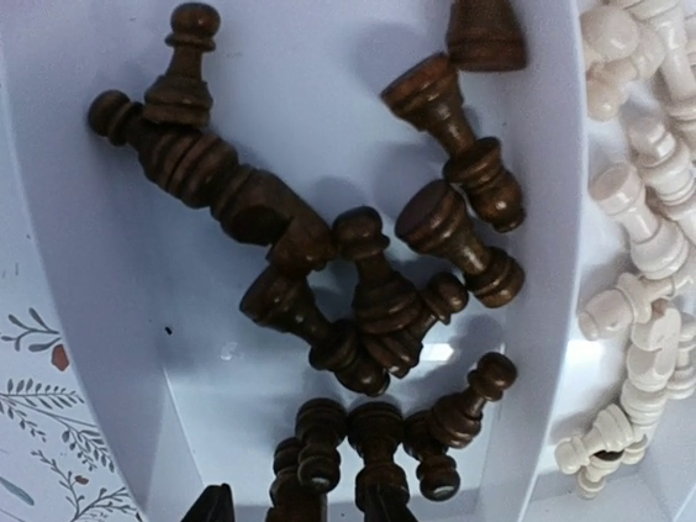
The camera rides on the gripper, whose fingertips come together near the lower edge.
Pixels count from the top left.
Input: What's the along-axis gap between the gripper tips and the dark turned wooden chessman at pixel x=280, y=301 in m?
Output: Approx. 0.02 m.
Input: gripper axis vs the dark turned wooden chessman at pixel x=280, y=301: inside 0.035 m?
Output: nope
